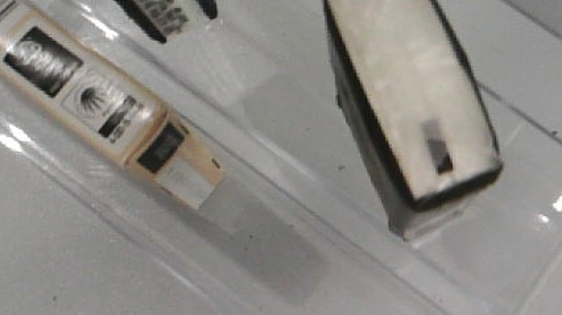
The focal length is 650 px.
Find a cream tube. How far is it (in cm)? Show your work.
Position in the image: (124, 119)
Edge pixels: (52, 115), (96, 54)
Apparent size = sqrt((96 - 52)^2 + (115 - 54)^2) = 75 px
Actual size: about 2.4 cm
Distance = focal length * actual size / apparent size = 650 * 2.4 / 75 = 20.8 cm
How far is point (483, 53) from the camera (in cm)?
30.7
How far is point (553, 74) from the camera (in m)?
0.306
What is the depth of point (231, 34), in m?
0.305
